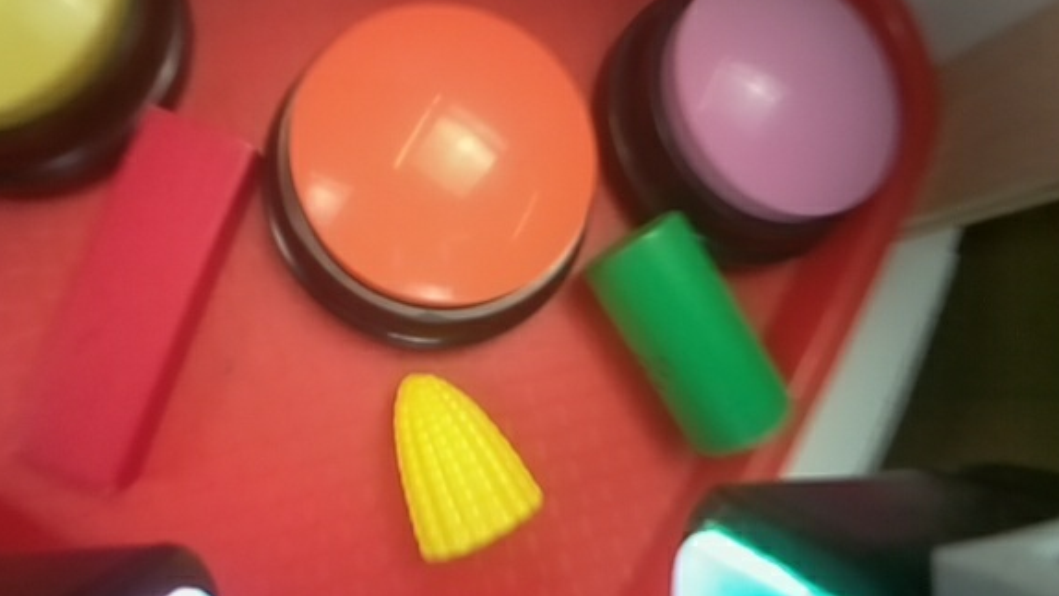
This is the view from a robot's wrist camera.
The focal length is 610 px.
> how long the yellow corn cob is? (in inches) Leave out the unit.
1.6
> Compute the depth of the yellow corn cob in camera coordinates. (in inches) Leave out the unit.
5.6
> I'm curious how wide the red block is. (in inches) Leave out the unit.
1.2
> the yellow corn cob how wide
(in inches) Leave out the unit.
1.1
